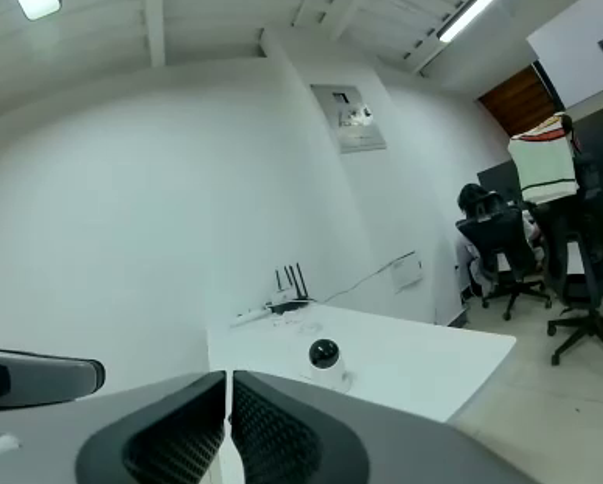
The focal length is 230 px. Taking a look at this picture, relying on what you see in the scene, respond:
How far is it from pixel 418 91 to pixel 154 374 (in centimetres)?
391.2

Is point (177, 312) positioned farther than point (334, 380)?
Yes

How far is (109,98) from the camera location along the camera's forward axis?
1.12 m

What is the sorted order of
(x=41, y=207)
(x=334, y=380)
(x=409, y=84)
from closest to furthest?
(x=334, y=380)
(x=41, y=207)
(x=409, y=84)

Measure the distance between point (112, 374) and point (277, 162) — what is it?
1.69 metres

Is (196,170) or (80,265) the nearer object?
(80,265)

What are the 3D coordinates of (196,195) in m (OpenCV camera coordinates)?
(-0.614, -0.291, 1.296)

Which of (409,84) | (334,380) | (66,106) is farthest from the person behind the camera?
(409,84)

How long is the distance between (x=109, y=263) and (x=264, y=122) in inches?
55.40

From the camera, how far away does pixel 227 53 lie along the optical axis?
164.1 cm

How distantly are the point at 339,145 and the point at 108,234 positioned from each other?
5.160ft

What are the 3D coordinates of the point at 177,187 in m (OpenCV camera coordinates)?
(-0.720, -0.341, 1.253)

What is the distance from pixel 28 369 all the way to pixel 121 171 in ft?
4.85

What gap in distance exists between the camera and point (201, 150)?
135.6 centimetres

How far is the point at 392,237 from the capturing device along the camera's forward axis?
5.423 ft

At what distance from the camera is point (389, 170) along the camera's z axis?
5.779ft

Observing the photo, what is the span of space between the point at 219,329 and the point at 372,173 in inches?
56.19

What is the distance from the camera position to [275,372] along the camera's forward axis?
1.921ft

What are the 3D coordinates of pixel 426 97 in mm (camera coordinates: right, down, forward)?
(1681, -1812, 2778)

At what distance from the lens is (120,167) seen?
1.11m

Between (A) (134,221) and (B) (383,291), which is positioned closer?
(A) (134,221)

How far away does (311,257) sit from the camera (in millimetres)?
1568

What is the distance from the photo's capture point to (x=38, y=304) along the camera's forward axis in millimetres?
756
